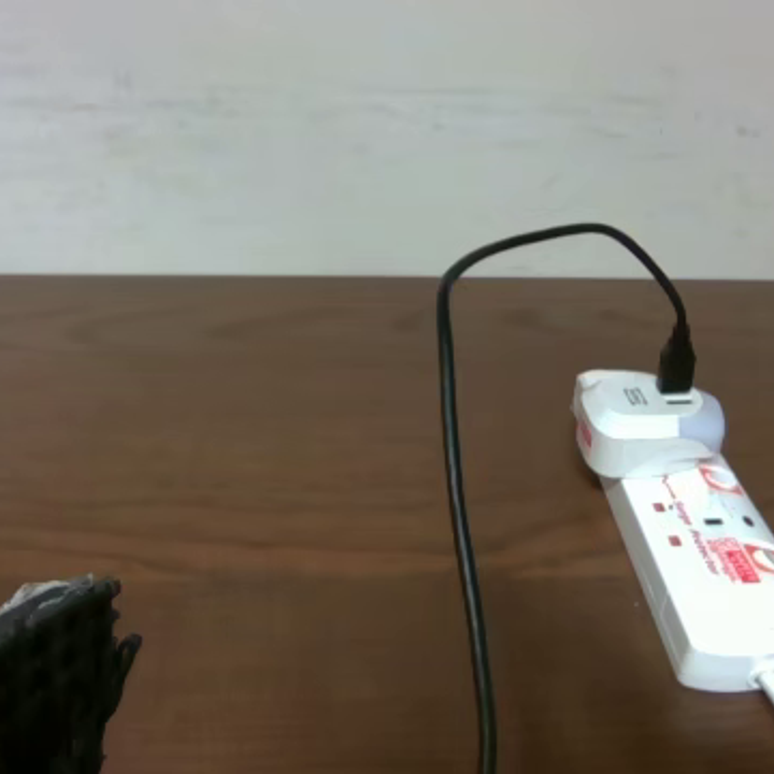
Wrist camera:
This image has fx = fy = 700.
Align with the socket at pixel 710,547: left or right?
That's right.

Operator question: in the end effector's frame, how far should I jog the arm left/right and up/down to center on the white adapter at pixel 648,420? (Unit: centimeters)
Go 9.5 cm to the right and 8.4 cm down.

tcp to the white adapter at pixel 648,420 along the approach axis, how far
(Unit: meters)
0.227 m.

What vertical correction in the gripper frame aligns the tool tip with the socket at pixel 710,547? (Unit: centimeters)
The up/down offset of the socket at pixel 710,547 from the tool axis, in gripper coordinates, is 12.3 cm down.

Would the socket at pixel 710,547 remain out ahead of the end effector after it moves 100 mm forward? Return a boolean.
true

